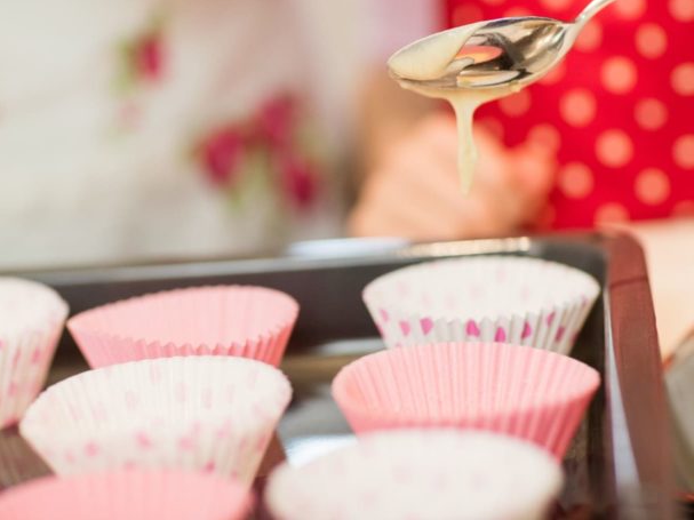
Of the surface at (x=478, y=257) and the cupcake liner seen at (x=469, y=391), which is a longer way from the camera? Tell me briefly.
Probably the surface at (x=478, y=257).
Is the polka dot cupcake liner seen at (x=160, y=417) nearer than 30 inches to the camera or not? (yes/no)
yes
How far is the surface at (x=454, y=274) from me, looking through this camera in inches? Tell me briefly.
Maybe 23.2 inches.
Say the depth of the surface at (x=492, y=325). Give it in inches. Tell me briefly.
It's roughly 21.4 inches from the lens.
How far is it from the cupcake liner seen at (x=469, y=391) over to the polka dot cupcake liner seen at (x=160, y=417) in inches? Tell me briefly.
About 3.2 inches, straight-line.
The surface at (x=157, y=274) — depth in inches? Tell me briefly.
Its depth is about 24.1 inches.
